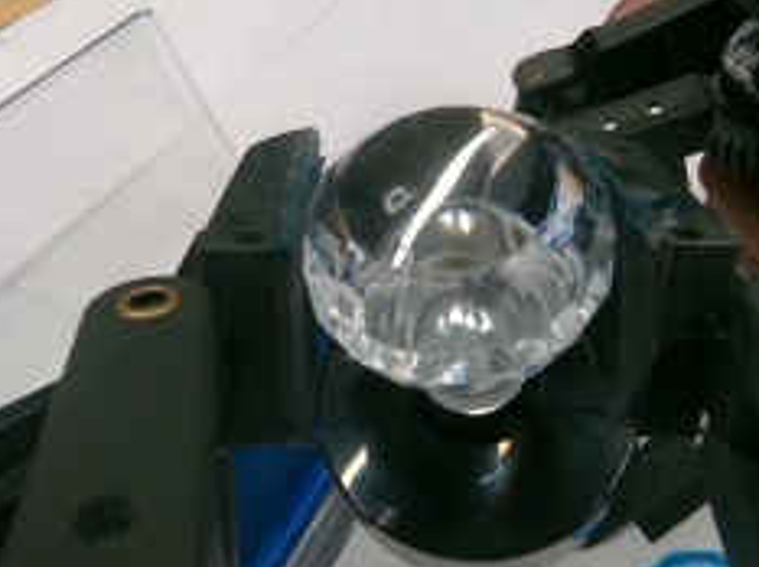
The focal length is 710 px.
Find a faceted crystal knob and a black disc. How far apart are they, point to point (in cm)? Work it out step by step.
Faceted crystal knob: at (457, 242), depth ≈ 8.6 cm
Black disc: at (477, 487), depth ≈ 9.6 cm
Gap across the image ≈ 3.3 cm
Depth gap = 9.6 − 8.6 = 1.0 cm
Straight-line distance = √(gap across the image² + depth gap²) = √(3.3² + 1.0²) = 3.4 cm
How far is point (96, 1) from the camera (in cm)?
41.2
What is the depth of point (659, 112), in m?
0.159
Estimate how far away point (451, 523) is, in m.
0.094
